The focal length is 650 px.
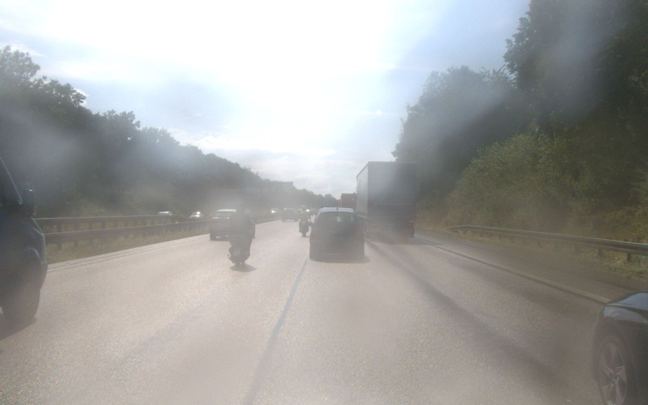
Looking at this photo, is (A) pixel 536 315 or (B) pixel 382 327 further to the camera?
(A) pixel 536 315

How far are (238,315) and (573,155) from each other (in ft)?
101

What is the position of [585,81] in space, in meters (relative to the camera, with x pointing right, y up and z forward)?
(13.27, 5.85, 32.78)

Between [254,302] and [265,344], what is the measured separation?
3371mm

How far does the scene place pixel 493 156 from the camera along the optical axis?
164 feet

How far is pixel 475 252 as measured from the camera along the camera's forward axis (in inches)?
962

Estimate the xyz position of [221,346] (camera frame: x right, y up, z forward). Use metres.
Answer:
(-1.15, -1.53, 7.26)

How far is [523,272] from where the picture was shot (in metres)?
16.4

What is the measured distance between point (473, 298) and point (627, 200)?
1941 cm

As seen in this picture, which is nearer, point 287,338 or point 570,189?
point 287,338

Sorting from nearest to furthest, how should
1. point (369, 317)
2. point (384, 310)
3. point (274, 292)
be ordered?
1. point (369, 317)
2. point (384, 310)
3. point (274, 292)

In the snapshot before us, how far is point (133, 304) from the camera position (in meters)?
10.4

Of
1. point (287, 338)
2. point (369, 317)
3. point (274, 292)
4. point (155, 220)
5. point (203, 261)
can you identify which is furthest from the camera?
point (155, 220)

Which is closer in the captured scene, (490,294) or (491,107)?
(490,294)

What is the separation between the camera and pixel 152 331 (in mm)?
8119

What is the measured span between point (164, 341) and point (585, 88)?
3047cm

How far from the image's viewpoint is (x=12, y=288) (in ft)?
27.1

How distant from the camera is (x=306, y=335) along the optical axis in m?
8.00

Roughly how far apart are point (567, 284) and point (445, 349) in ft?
24.7

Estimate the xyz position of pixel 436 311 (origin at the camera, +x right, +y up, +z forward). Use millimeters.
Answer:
(1703, -1571, 9815)

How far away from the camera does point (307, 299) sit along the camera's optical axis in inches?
445

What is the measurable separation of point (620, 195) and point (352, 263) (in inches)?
639

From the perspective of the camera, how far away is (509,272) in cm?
1645
